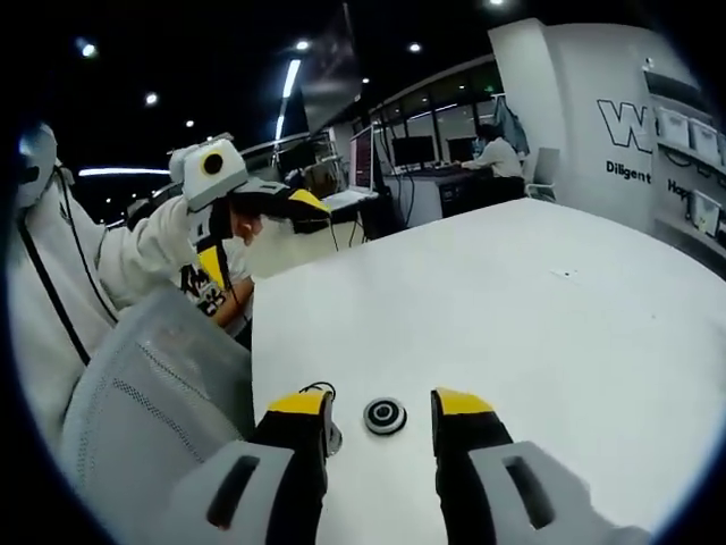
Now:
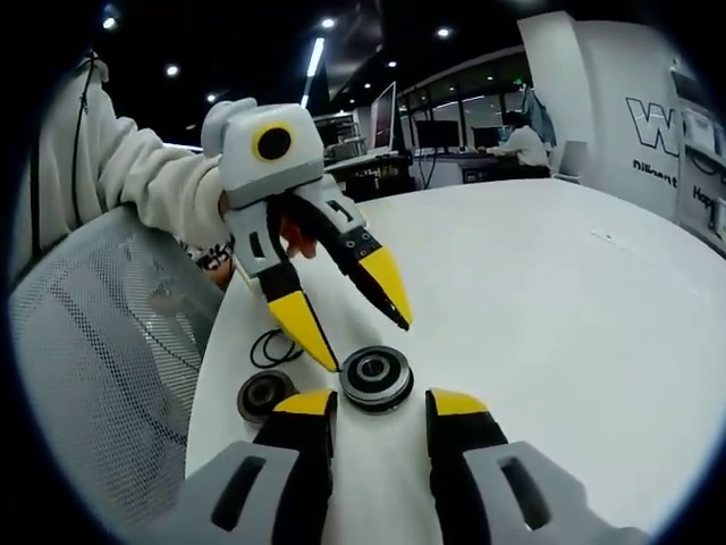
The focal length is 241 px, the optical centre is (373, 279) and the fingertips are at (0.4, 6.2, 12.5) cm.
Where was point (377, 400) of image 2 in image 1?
[386, 429]
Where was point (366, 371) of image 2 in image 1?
[379, 414]
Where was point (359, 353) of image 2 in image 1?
[373, 402]
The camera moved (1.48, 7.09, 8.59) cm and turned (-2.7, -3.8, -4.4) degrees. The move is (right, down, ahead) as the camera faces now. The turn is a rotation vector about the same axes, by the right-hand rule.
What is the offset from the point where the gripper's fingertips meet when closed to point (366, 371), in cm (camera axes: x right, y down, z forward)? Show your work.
Same point in image 1: (379, 414)
Lens distortion: too large to triangulate
Depth by eye ≈ 13.1 cm
Right of the camera ≈ -0.4 cm
Down from the camera ≈ 5.3 cm
From the fingertips = (right, down, depth) - fingertips = (-0.4, 5.3, 13.1) - (0.4, 6.2, 12.5) = (-0.8, -0.9, 0.6) cm
Between the fingers? maybe
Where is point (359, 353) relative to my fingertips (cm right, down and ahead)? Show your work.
Same point in image 1: (373, 402)
Lens distortion: too large to triangulate
Depth by eye ≈ 14.4 cm
Right of the camera ≈ -0.9 cm
Down from the camera ≈ 4.6 cm
From the fingertips = (right, down, depth) - fingertips = (-0.9, 4.6, 14.4) - (0.4, 6.2, 12.5) = (-1.3, -1.6, 1.9) cm
Between the fingers? no
